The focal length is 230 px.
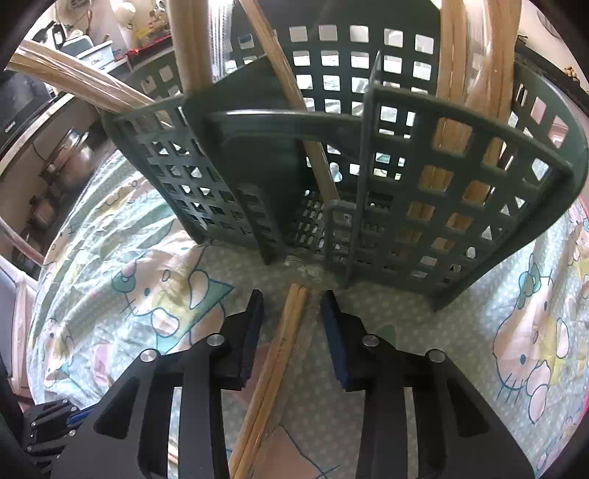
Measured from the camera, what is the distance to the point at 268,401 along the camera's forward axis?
0.094m

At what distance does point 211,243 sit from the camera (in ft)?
0.491

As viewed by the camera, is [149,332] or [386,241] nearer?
[386,241]

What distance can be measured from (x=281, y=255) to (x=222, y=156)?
0.243 ft

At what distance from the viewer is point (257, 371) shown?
4.17 inches

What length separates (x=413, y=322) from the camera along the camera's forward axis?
0.350 feet

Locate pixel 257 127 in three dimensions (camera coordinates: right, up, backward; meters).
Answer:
(-0.010, 0.032, -0.056)

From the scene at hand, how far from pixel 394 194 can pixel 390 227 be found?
0.017 metres

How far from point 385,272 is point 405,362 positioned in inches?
1.95

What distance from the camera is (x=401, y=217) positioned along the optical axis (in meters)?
0.068

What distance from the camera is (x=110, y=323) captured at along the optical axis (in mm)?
128

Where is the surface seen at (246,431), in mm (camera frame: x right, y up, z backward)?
(-24, -97, -84)

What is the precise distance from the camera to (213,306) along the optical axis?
0.128 metres

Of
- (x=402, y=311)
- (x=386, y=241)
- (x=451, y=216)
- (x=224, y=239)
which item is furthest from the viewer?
(x=224, y=239)

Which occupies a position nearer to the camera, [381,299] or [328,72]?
[328,72]

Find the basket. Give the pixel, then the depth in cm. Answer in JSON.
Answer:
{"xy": [460, 191], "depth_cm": 4.8}

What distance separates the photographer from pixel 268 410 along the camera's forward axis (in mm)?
91

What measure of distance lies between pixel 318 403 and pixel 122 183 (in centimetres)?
30.5
